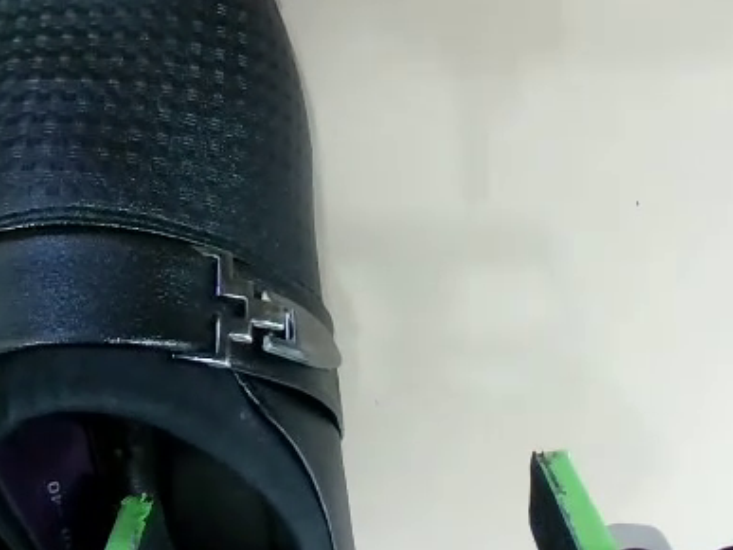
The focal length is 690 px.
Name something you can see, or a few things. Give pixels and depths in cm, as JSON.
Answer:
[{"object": "shoe", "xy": [120, 156], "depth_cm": 12.7}]

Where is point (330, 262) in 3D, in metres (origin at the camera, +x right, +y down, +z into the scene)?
(-0.011, -0.004, 0.204)

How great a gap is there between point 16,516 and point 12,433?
28mm

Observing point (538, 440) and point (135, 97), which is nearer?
point (135, 97)

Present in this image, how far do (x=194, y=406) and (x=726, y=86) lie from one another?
0.631ft

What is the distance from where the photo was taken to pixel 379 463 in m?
0.224

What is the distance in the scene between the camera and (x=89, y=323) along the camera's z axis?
0.108 meters

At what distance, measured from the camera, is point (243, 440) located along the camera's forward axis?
119 mm

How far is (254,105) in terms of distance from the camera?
0.148 m

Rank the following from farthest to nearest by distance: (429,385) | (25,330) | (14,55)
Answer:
(429,385) > (14,55) > (25,330)

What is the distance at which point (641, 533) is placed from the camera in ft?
0.353

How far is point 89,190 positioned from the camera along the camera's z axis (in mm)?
122

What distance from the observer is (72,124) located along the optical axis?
0.411 feet

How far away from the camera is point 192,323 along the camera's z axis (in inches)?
4.61

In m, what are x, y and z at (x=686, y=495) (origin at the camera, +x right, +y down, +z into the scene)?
(0.126, 0.087, 0.241)

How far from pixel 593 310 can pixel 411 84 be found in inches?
3.66

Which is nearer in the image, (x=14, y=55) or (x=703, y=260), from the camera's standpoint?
(x=14, y=55)
